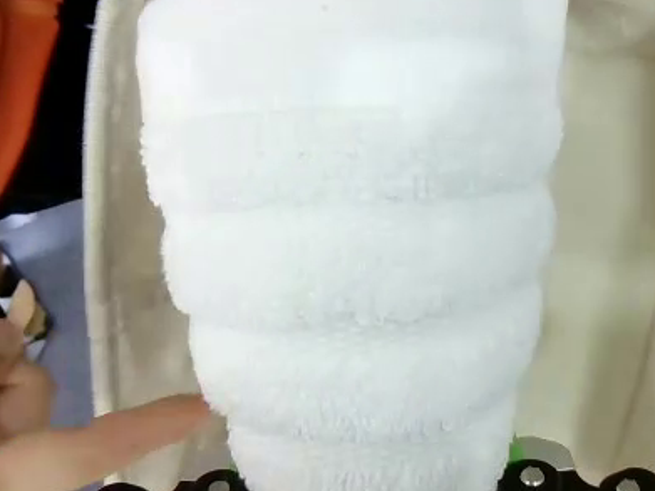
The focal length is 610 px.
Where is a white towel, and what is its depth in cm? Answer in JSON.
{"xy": [357, 245], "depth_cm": 8.4}
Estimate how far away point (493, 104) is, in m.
0.083
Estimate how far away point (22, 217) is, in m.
1.546
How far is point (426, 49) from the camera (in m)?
0.077
